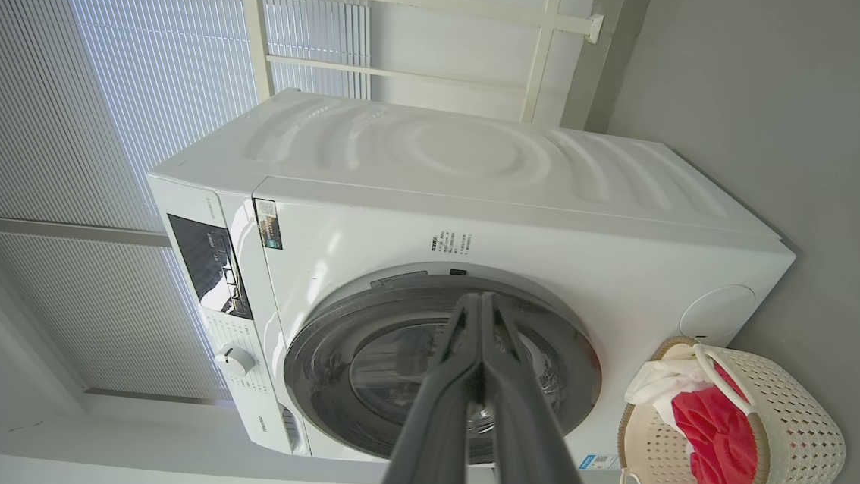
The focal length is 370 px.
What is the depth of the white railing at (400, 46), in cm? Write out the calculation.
True size ≈ 85.5 cm
Edge pixels: (251, 46), (550, 46)
Size in the image = 550 − 251 = 299 px
Distance from the camera = focal length × true size ÷ size in the image = 370 × 85.5 ÷ 299 = 105.8 cm
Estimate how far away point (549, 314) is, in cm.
45.6
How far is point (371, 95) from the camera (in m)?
1.214
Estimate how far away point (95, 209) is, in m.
1.427
